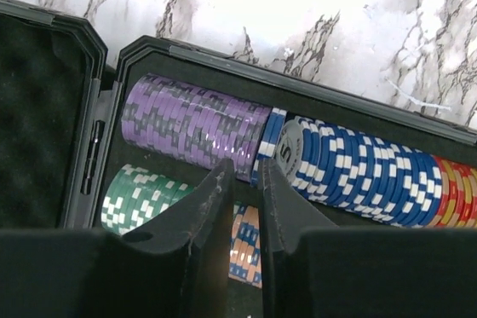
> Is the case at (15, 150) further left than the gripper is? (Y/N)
Y
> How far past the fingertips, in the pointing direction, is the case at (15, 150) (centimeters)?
That'd be 3.5 centimeters.
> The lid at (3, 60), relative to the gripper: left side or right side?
The lid at (3, 60)? left.
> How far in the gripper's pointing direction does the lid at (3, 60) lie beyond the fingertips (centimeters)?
6.3 centimeters along the approach axis.
